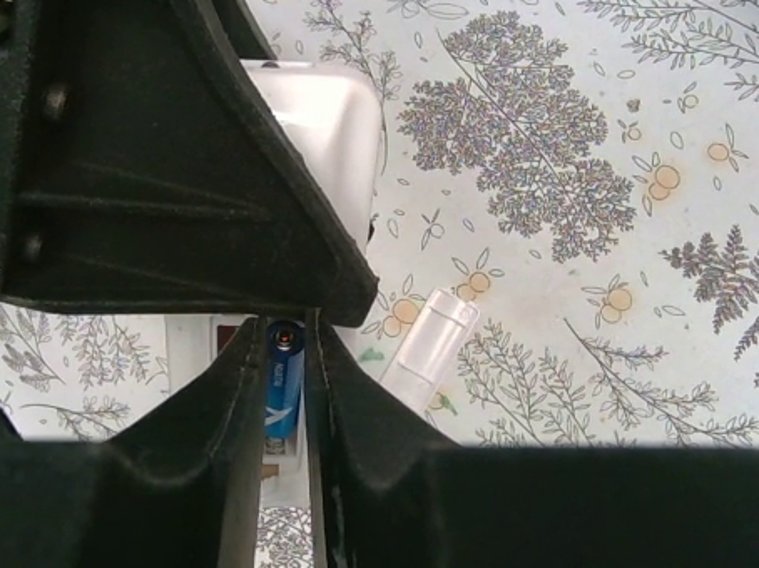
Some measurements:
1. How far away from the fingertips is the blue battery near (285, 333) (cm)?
0.3cm
